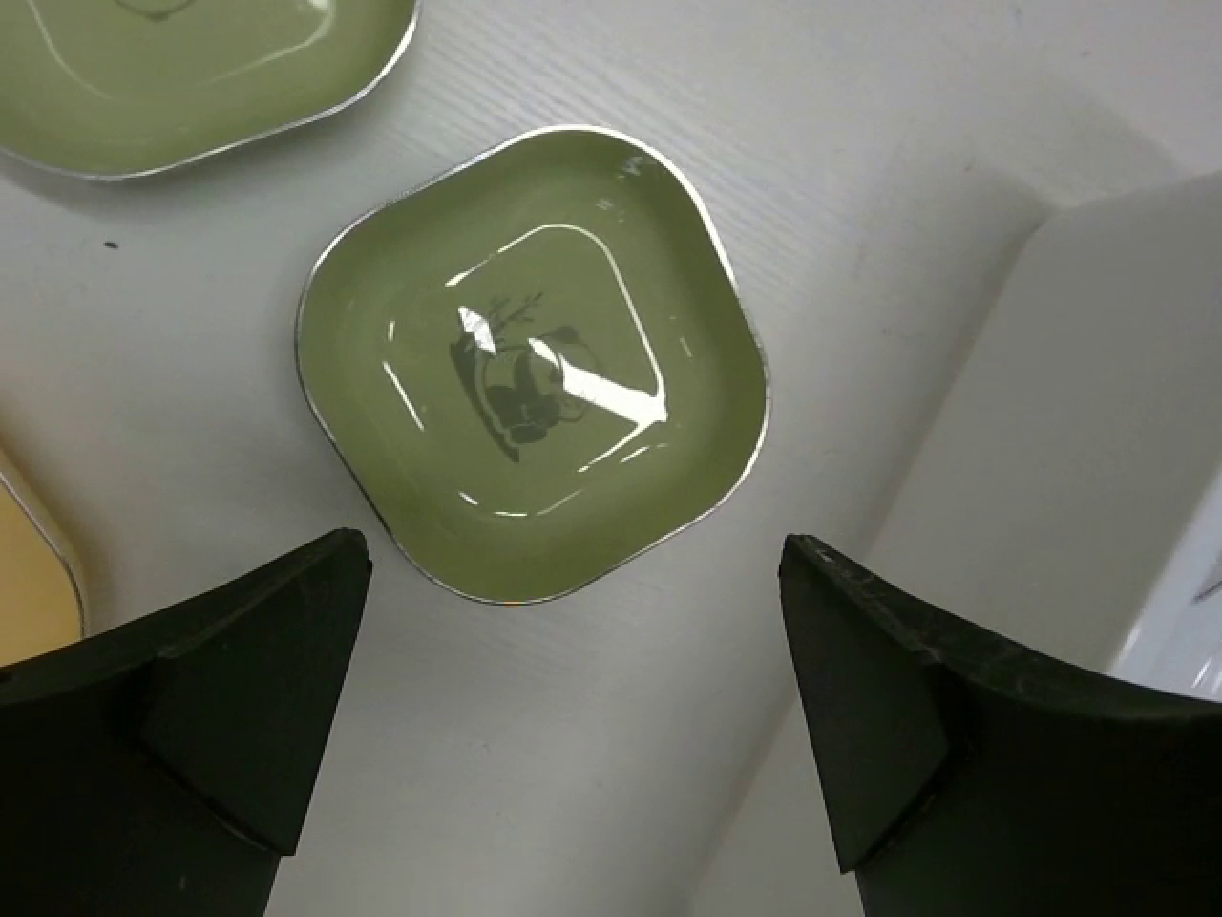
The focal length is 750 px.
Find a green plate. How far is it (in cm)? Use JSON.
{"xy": [531, 371], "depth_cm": 28.1}
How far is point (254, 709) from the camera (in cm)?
10.4
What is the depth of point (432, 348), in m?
0.271
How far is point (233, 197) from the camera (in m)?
0.247
